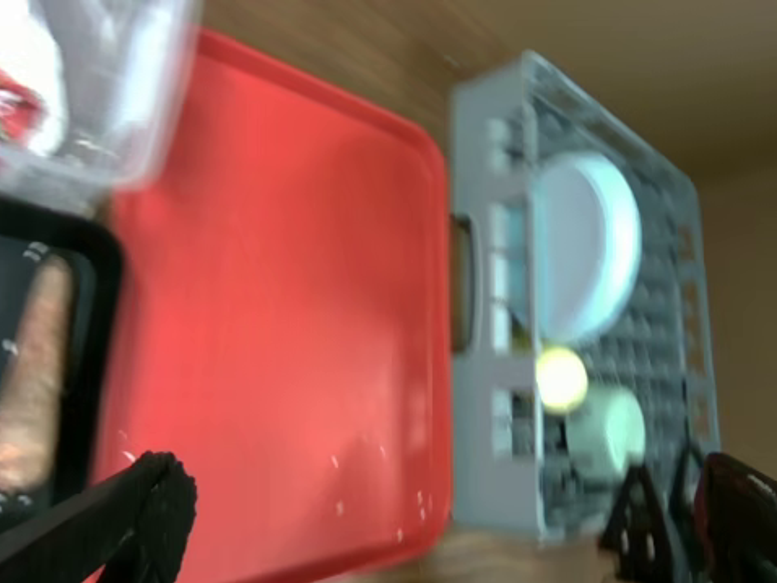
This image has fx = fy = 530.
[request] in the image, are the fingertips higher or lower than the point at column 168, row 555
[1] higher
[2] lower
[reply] 1
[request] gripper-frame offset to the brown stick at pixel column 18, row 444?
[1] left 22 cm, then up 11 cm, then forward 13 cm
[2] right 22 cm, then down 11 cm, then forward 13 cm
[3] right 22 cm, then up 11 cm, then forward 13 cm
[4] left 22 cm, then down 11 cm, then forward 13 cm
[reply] 4
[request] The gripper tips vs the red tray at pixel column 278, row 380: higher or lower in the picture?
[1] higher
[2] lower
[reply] 2
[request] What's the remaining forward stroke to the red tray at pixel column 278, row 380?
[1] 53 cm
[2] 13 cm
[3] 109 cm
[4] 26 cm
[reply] 4
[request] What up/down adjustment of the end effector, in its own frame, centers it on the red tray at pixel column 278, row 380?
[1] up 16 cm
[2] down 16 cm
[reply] 2
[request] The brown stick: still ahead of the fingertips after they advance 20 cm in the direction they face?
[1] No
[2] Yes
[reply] 1
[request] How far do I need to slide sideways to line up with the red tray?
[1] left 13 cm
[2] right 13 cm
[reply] 1
